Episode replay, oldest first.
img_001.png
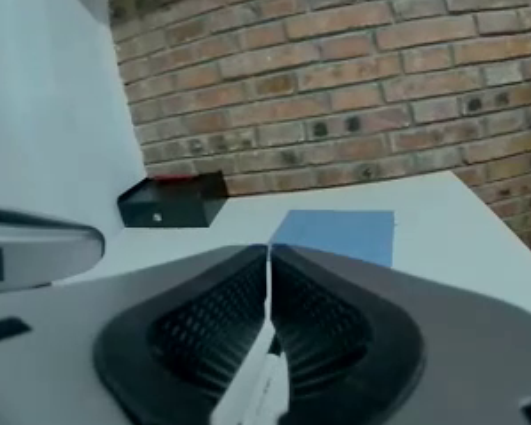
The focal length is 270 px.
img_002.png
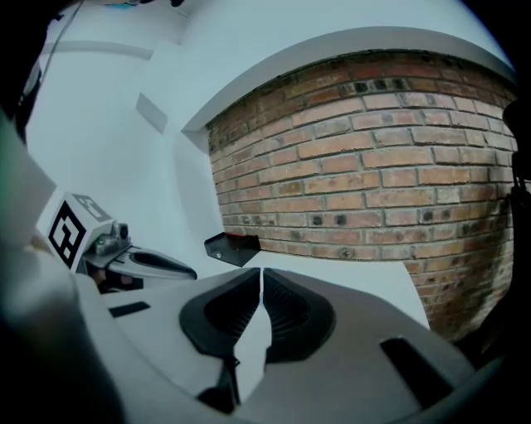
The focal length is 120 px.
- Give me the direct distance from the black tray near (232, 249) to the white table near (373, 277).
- About 19.4 in.
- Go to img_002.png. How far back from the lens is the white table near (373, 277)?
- Its depth is about 10.3 in.
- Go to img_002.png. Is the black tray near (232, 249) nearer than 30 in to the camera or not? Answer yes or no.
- Yes.
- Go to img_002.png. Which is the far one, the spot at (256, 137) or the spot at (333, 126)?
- That would be the spot at (256, 137).
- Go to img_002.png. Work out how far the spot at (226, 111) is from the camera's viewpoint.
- Around 20.2 in.
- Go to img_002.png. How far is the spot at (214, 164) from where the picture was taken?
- It's about 25.0 in away.
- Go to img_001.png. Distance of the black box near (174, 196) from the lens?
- Approximately 24.2 in.
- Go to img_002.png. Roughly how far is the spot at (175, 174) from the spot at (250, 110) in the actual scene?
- Around 17.6 in, point to point.
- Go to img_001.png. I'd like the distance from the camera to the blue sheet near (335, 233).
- About 19.4 in from the camera.
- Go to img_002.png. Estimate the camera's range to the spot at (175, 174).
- 20.0 in.
